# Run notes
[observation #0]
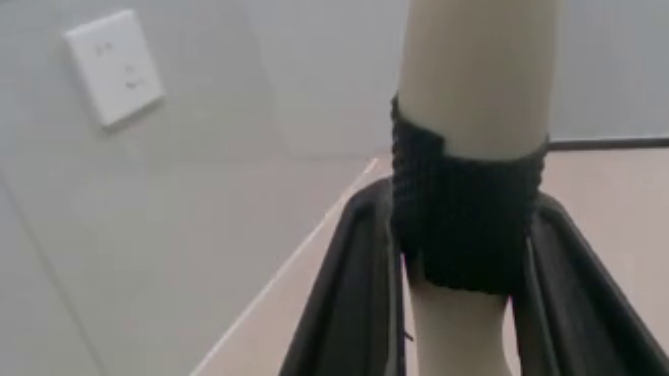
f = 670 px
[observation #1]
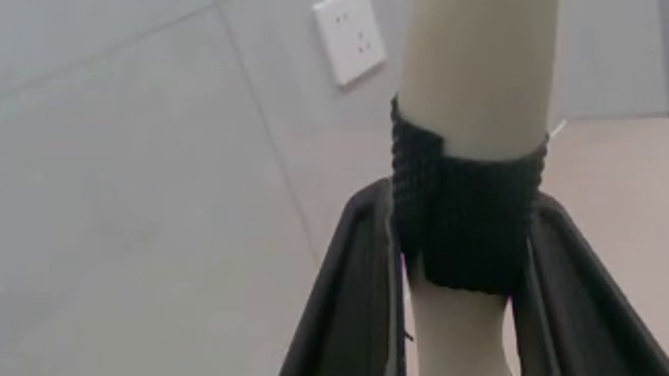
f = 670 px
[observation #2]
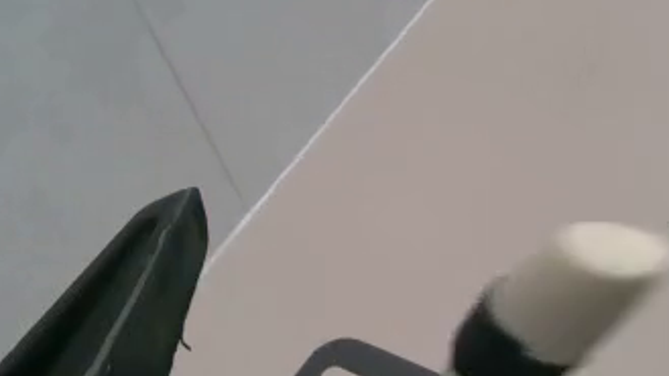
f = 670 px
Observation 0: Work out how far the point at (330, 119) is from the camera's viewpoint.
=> 948 millimetres.
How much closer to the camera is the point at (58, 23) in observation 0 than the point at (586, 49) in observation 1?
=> 584 millimetres.
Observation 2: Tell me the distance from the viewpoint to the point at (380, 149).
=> 690 millimetres.
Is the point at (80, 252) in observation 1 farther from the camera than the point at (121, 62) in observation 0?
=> No.
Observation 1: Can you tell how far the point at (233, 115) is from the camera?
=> 572 millimetres.
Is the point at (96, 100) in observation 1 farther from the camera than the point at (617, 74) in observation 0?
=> No.
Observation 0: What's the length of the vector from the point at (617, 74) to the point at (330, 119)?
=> 1482 millimetres.
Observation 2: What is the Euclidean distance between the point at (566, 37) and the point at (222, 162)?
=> 437 millimetres.
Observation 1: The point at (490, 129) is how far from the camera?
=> 82 millimetres.
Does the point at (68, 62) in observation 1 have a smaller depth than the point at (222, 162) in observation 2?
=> Yes.
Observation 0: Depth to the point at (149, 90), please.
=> 622 millimetres.
